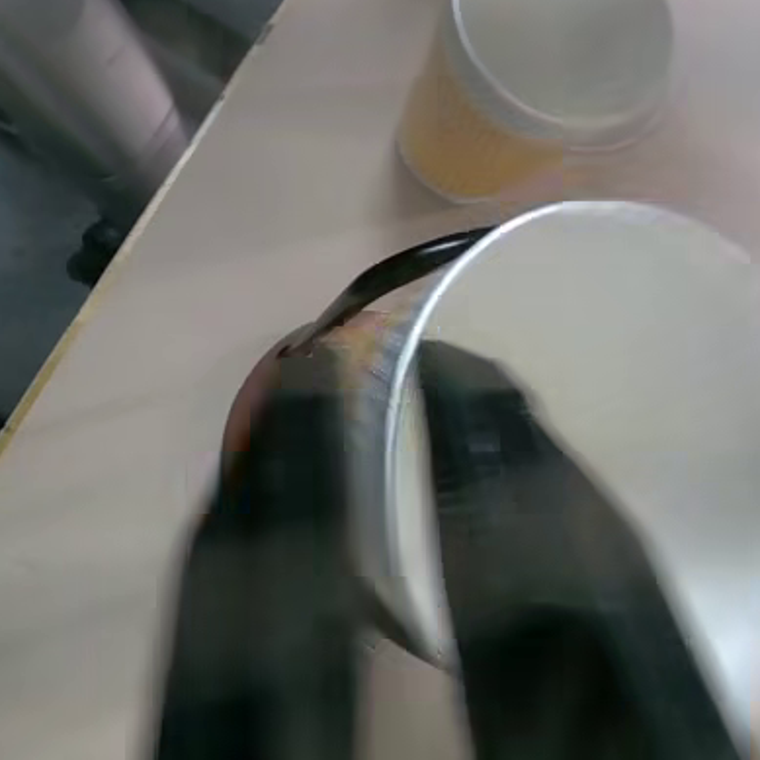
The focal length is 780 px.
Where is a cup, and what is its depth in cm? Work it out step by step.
Location: (549, 61)
Opposite edges: (438, 34), (659, 112)
Apparent size = sqrt((659 - 438)**2 + (112 - 34)**2) = 234 px
Actual size ~ 6.9 cm
Distance = focal length * actual size / apparent size = 780 * 6.9 / 234 = 23.0 cm
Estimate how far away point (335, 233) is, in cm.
28.7
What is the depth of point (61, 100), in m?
0.44
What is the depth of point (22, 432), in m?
0.25
